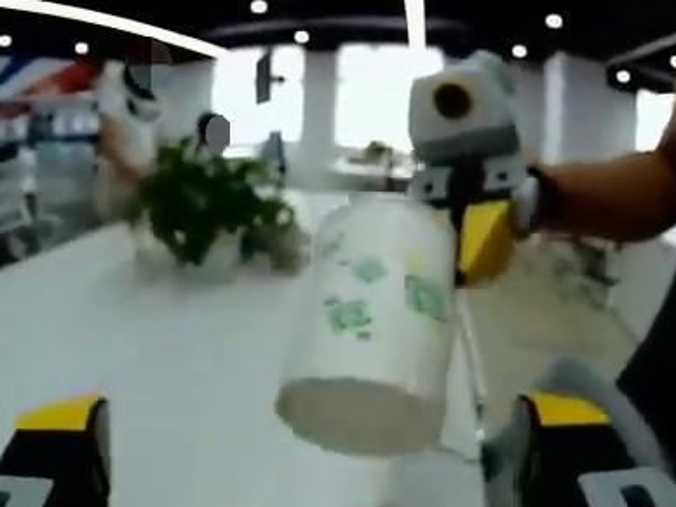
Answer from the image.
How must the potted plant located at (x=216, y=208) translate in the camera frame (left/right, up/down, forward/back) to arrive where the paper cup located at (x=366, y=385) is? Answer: right by 8.1 in, down by 4.8 in, back by 26.3 in
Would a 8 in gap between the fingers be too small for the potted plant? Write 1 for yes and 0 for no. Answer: 1
